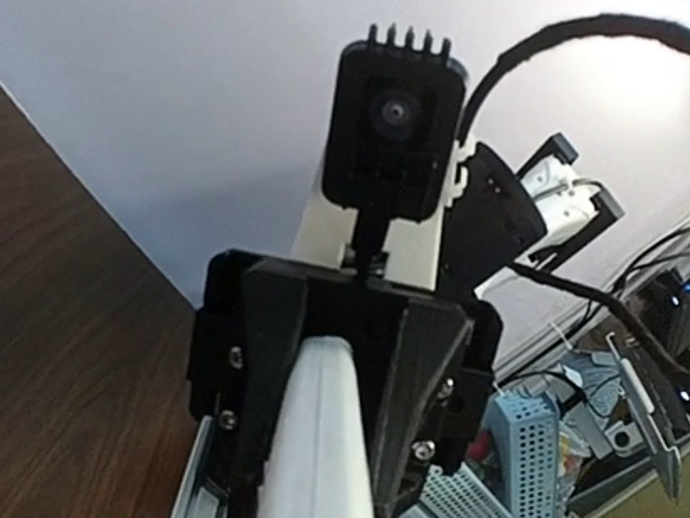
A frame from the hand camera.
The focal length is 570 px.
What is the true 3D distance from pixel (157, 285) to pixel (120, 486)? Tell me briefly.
Looks like 29.3 cm.

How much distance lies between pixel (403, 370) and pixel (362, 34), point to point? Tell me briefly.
Estimated: 56.8 cm.

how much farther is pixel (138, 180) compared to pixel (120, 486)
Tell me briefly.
Just about 30.0 cm.

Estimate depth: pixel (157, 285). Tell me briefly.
I'd estimate 61.7 cm.

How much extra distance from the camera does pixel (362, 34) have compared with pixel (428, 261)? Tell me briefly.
Looks like 43.3 cm.

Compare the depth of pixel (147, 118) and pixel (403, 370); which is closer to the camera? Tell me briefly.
Closer: pixel (403, 370)

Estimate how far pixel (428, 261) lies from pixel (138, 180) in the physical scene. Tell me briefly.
Looks like 55.5 cm.

